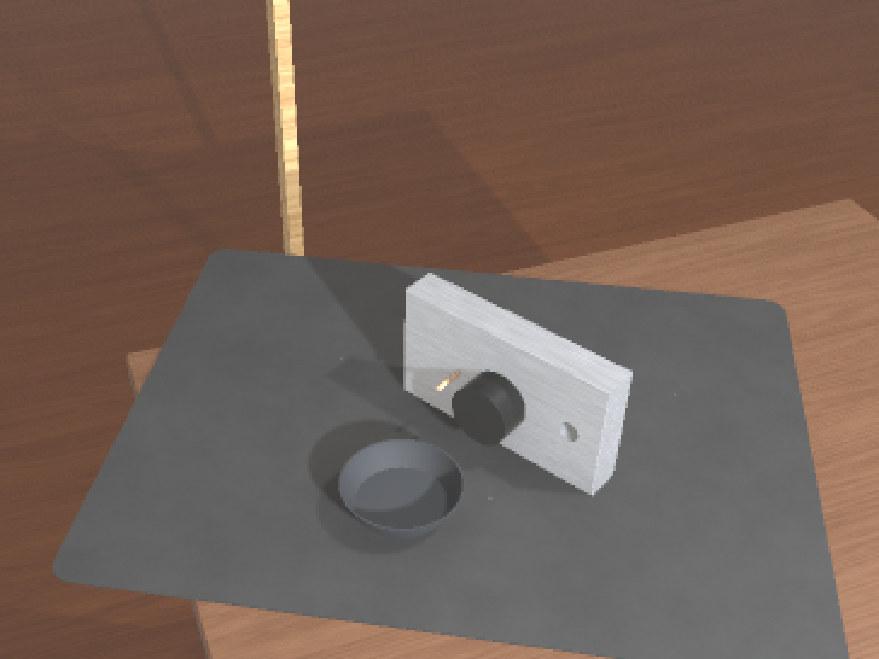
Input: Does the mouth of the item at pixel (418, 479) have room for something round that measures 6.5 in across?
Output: nope
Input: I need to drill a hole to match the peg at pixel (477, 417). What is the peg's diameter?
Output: approximately 2.1 in
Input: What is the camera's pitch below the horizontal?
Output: approximately 38 deg
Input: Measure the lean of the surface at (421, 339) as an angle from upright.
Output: approximately 0 deg
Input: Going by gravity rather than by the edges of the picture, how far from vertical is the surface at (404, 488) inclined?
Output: approximately 90 deg
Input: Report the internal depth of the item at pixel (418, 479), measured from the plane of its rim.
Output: approximately 0.8 in
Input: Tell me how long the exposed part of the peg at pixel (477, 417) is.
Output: approximately 1.1 in
